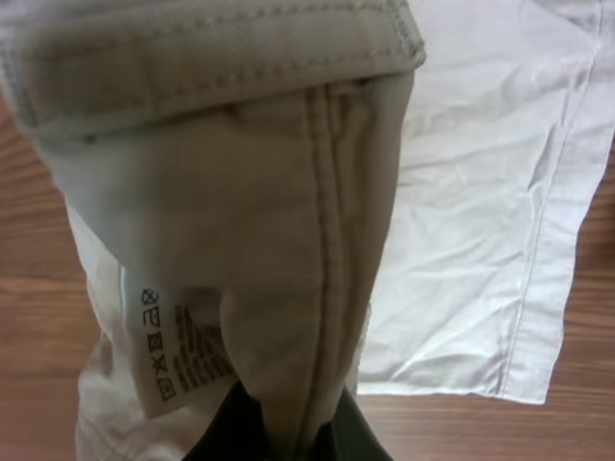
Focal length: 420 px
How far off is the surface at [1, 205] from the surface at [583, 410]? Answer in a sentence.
The straight-line distance between the surface at [583, 410] and the surface at [1, 205] is 0.449 m.

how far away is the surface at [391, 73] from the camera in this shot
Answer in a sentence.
From the viewpoint of this photo, the surface at [391, 73] is 0.093 m away.

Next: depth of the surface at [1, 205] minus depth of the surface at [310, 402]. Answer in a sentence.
Along the viewing axis, the surface at [1, 205] lies beyond the surface at [310, 402] by 0.203 m.

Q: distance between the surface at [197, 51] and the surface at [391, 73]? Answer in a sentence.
The distance separating the surface at [197, 51] and the surface at [391, 73] is roughly 0.044 m.

